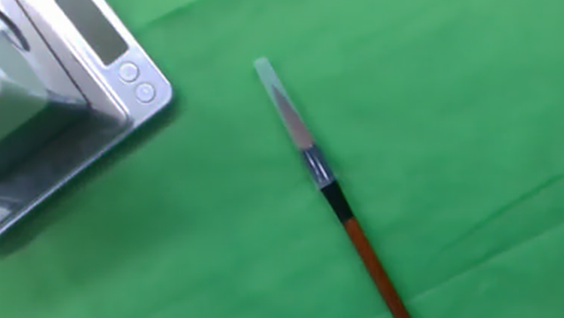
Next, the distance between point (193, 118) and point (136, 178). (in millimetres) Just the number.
41
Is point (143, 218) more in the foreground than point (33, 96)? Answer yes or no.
No.
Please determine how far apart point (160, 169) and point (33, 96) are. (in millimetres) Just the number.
85
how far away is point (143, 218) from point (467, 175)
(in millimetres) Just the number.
162
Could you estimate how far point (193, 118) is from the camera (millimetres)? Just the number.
341
